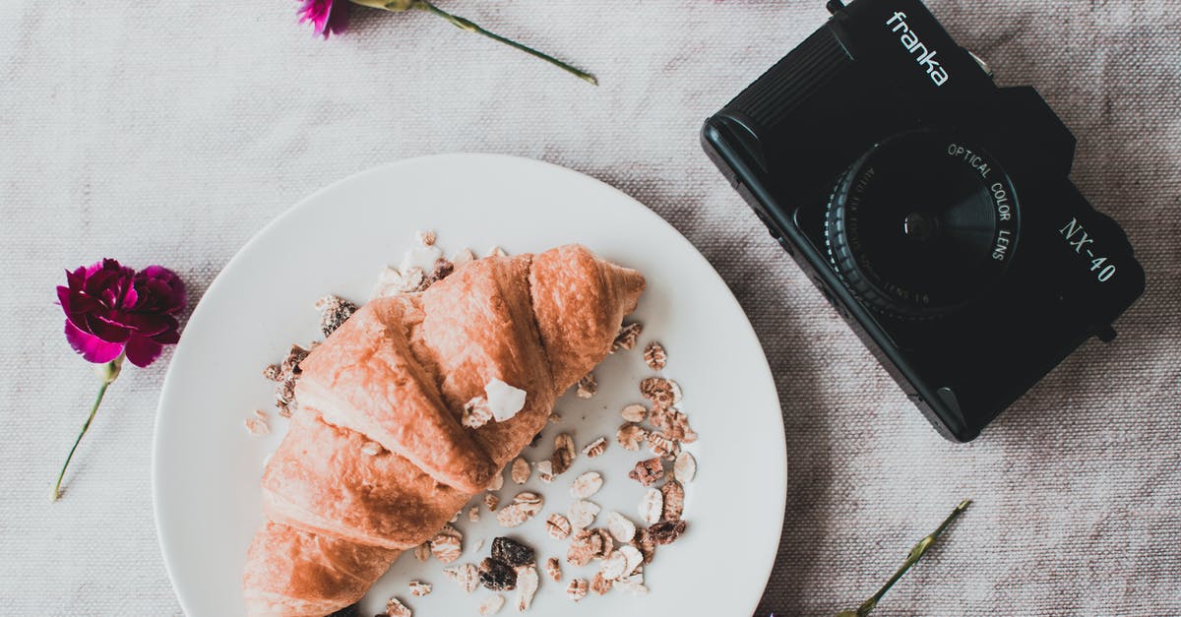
How far do you reckon the green flower stem located at (107, 381) is from the camera lens located at (921, 223)? Report lengths in centimeters. -> 28.6 centimetres
Which of the camera lens located at (921, 223) and the green flower stem located at (107, 381) is at the front, depth-wise? -> the camera lens
Give me the depth of the croissant located at (419, 418). Report lengths in centimeters. -> 32.1 centimetres
Is it the case that the spot at pixel (424, 427) is closer to the camera than the spot at pixel (1059, 71)? -> yes
the depth at the magenta flower located at (117, 323)? Report lengths in centimeters. -> 37.1 centimetres
